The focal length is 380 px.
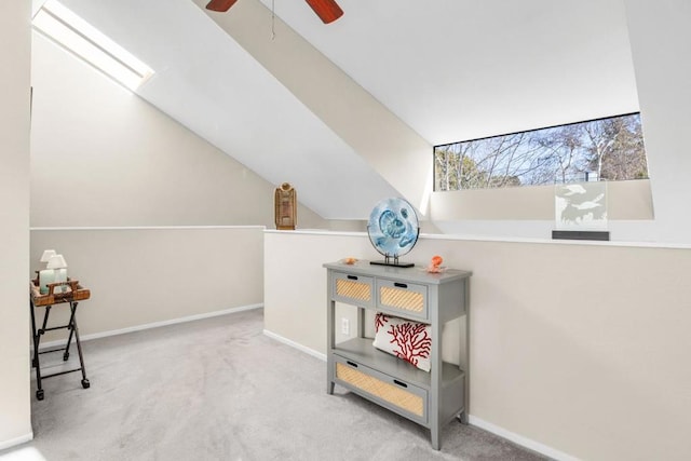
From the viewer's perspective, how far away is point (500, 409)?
6.57 feet

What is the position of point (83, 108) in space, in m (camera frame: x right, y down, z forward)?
(-3.06, -1.43, 4.42)

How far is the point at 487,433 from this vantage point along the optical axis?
79.9 inches

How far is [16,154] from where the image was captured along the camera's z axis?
1963 mm

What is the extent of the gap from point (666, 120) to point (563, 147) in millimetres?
1274

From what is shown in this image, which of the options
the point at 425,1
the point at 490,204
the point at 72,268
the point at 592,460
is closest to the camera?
the point at 592,460

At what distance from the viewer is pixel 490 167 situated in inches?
178

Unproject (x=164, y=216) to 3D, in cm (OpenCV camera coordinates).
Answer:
(-242, -19, 506)

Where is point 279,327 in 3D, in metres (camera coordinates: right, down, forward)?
(-0.63, 0.92, 3.56)

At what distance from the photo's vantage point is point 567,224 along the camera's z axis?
1874mm

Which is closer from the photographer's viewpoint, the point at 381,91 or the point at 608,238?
the point at 608,238

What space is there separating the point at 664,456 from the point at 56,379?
11.9ft

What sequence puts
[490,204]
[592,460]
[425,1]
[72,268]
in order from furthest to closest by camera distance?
[490,204] > [72,268] > [425,1] > [592,460]

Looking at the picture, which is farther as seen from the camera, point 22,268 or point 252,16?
point 252,16

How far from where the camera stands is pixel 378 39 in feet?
10.4

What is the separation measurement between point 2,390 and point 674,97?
4376 millimetres

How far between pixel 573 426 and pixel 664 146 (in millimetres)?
2349

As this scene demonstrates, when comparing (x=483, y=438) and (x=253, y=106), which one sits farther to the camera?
(x=253, y=106)

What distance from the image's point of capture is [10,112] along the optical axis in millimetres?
1940

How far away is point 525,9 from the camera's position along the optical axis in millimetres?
2596

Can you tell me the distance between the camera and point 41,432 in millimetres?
2072

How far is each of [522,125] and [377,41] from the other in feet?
6.20

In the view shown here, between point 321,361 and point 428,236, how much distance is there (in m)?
1.45
